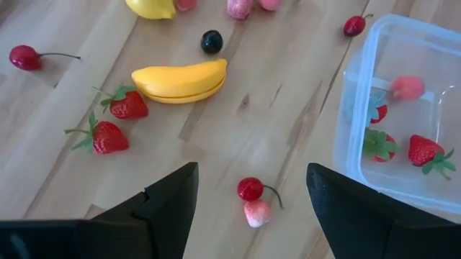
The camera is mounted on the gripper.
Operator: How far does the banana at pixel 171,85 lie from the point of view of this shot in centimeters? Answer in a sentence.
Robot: The picture puts the banana at pixel 171,85 at a depth of 22.1 centimeters.
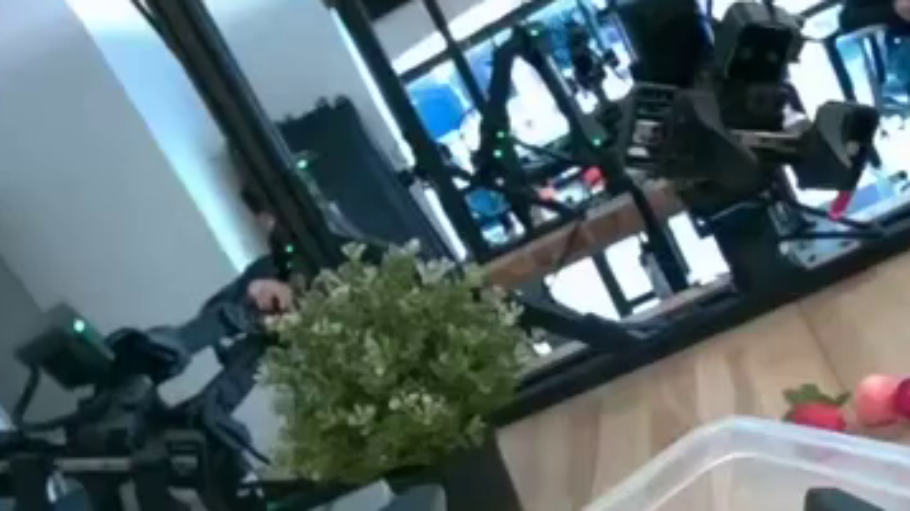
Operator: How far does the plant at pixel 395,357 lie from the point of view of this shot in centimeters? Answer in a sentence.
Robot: The picture puts the plant at pixel 395,357 at a depth of 50.4 centimeters.
